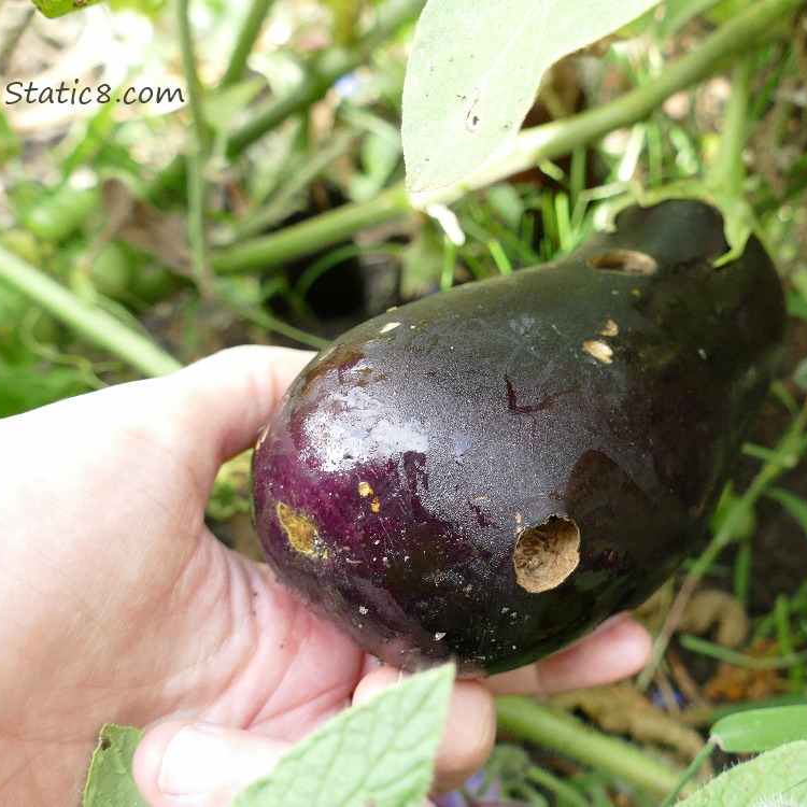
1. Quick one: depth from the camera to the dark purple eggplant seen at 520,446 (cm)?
27.6 cm
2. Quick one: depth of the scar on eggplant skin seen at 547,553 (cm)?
28.1 cm
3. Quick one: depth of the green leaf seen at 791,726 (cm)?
30.9 cm
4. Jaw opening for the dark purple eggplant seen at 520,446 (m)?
0.082 m
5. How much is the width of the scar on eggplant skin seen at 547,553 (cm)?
1.4 cm
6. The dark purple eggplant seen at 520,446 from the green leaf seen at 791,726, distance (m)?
0.100 m
